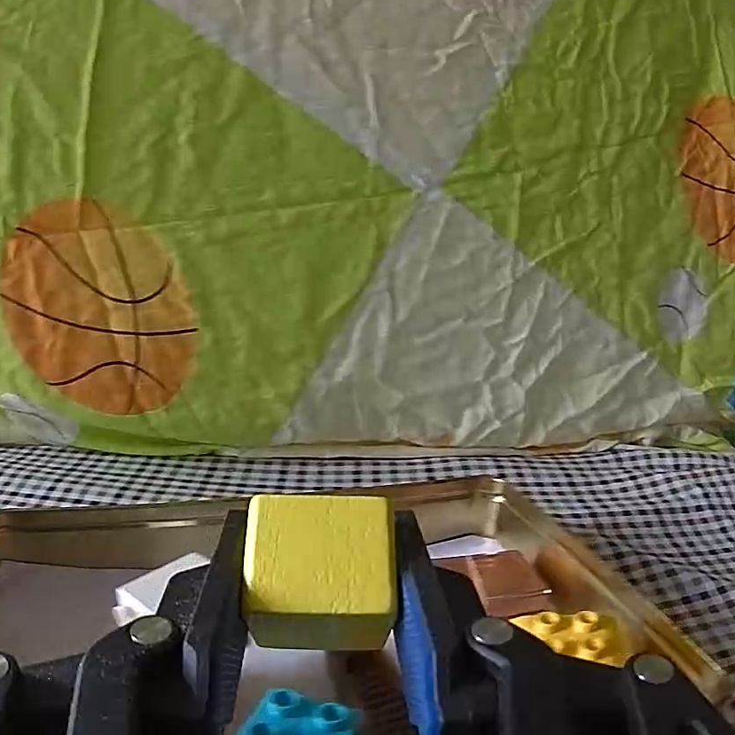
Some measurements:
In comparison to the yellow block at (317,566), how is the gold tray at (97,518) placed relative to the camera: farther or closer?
farther
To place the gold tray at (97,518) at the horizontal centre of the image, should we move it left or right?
right
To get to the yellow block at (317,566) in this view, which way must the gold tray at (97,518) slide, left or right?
right
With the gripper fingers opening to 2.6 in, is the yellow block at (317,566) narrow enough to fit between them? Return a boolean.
True
